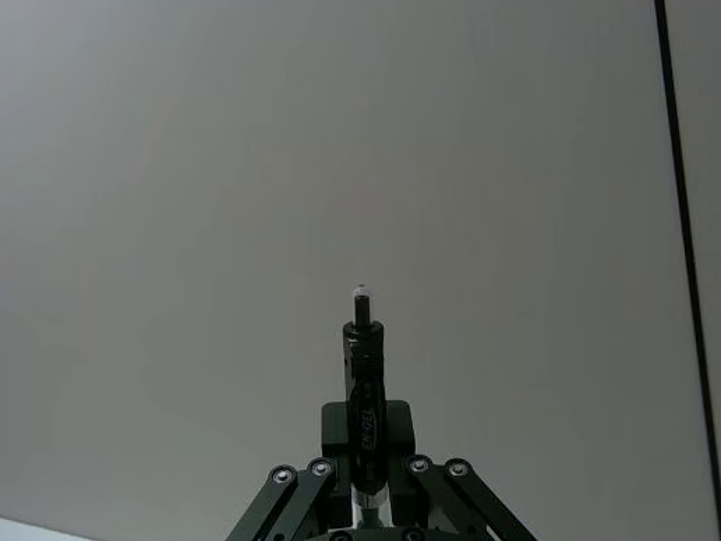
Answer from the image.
[request] Work out whether the spot at column 377, row 154 or the spot at column 657, row 186 is the more distant one.
[1] the spot at column 657, row 186 [2] the spot at column 377, row 154
[reply] [2]
[request] How much is the distance from the spot at column 433, row 442 to the spot at column 470, row 339?
[1] 4.0 cm [2] 8.8 cm
[reply] [2]
[request] what depth is the spot at column 433, row 442 at
[1] 39.2 cm [2] 79.4 cm
[reply] [1]
[request] Find the distance between the spot at column 276, row 261 and the camera.
[1] 24.1 cm [2] 68.4 cm [3] 40.6 cm
[reply] [3]
[request] Estimate depth: the spot at column 470, row 339.
[1] 25.2 cm [2] 35.5 cm [3] 70.2 cm [4] 49.9 cm
[reply] [2]
